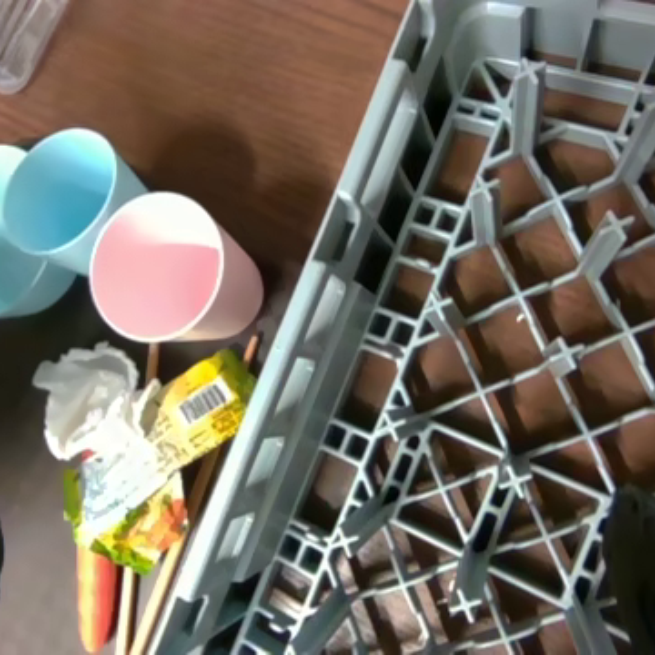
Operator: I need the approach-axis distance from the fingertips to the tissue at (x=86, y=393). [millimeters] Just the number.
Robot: 234
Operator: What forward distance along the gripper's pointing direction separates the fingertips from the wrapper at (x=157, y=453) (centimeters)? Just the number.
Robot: 18.8
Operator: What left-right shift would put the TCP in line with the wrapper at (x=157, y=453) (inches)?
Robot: 3.2 to the left
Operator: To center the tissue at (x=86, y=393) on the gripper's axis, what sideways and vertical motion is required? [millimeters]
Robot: 134 to the left and 115 down
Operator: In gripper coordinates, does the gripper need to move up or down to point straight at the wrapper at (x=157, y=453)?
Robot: down
